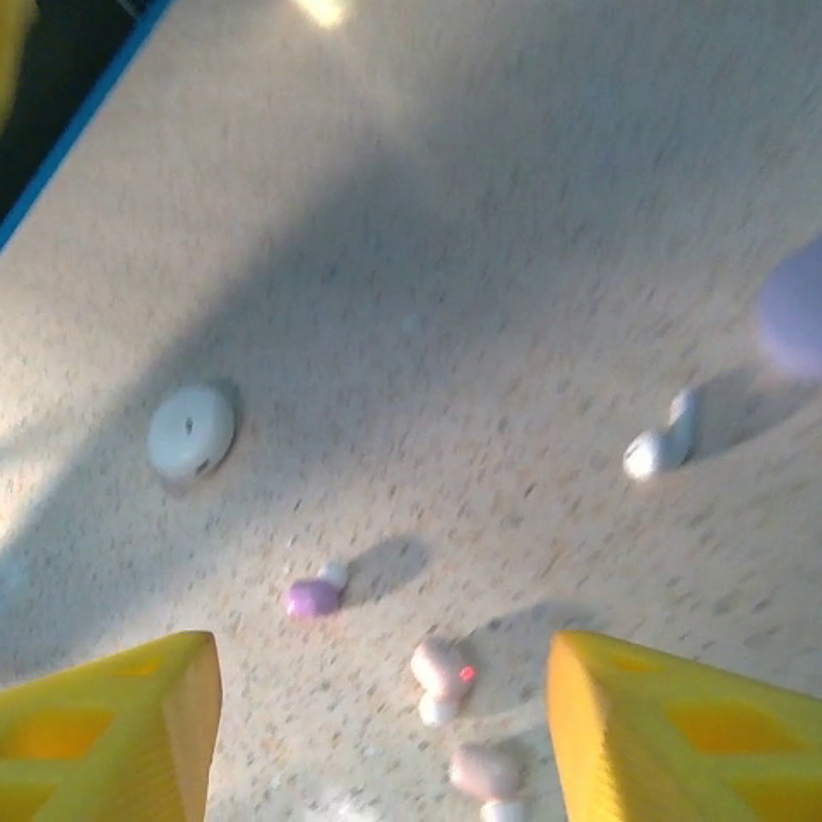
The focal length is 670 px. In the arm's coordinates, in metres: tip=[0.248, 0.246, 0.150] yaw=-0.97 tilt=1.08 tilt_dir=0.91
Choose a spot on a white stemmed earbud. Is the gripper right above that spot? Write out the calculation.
White stemmed earbud: pixel (661, 449)
Where the gripper would land: (614, 741)
Error right in the image ≈ 0.033 m
Error up in the image ≈ 0.082 m
Image right, in the arm's axes = (cos(yaw), sin(yaw)) = (cos(-0.97), sin(-0.97)) = (0.565, -0.825)
Image up, in the arm's axes = (-sin(yaw), cos(yaw)) = (0.825, 0.565)
Move = error right · image right + error up · image up = 0.033 · (0.565, -0.825) + 0.082 · (0.825, 0.565) = (0.086, 0.019) m
Goal = tip + move = (0.248, 0.246) + (0.086, 0.019) = (0.334, 0.265) m
Distance to move = √(0.086² + 0.019²) = 0.088 m
Lined up (within 0.02 m)? 0.088 ≥ 0.02, so no
